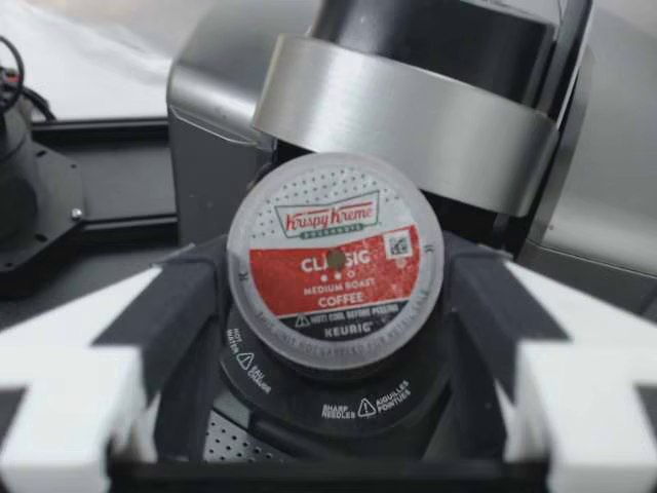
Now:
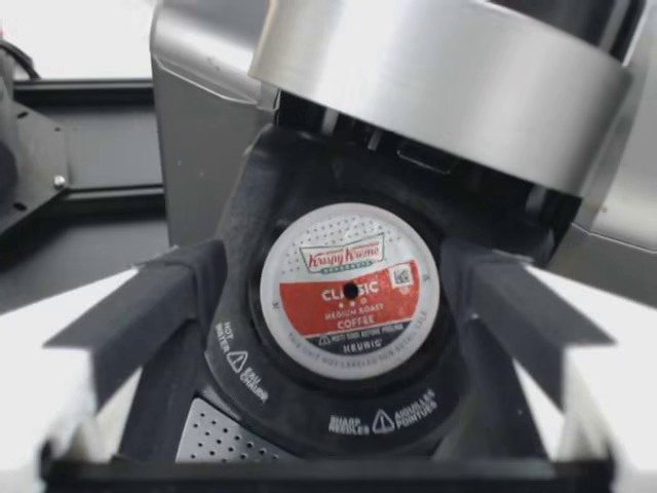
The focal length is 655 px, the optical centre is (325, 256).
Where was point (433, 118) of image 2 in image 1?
[394, 159]
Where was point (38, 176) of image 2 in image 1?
[57, 209]
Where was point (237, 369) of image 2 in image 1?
[245, 367]
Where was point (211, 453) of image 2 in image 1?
[222, 458]
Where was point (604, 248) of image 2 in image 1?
[553, 260]
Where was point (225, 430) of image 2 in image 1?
[234, 438]
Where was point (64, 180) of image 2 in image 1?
[80, 212]
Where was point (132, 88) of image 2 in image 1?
[142, 126]
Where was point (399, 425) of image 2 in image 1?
[380, 410]
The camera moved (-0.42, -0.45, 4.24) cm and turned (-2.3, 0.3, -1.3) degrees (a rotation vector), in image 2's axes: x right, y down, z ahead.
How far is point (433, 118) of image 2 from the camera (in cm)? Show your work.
In image 1: (394, 159)
Lens distortion: small
Corrected for the turn = (394, 159) rotated by (2.3, -0.3, 1.3) degrees = (393, 134)
Parallax in x = 393 - 433 = -40 px
Pixels from centre = 393 - 325 = 68 px
Depth = (focal length × move right - pixels from centre × move ahead) / parallax = (655 × (-0.42) - 68 × 4.24) / (-40) = (-275.1 - 288.32) / (-40) = -563.42 / (-40) = 14.1 cm
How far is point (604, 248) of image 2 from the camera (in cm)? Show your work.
In image 1: (553, 260)
Lens distortion: small
Corrected for the turn = (553, 260) rotated by (2.3, -0.3, 1.3) degrees = (549, 239)
Parallax in x = 549 - 604 = -55 px
Pixels from centre = 549 - 325 = 224 px
Depth = (focal length × move right - pixels from centre × move ahead) / parallax = (655 × (-0.42) - 224 × 4.24) / (-55) = (-275.1 - 949.76) / (-55) = -1224.86 / (-55) = 22.3 cm
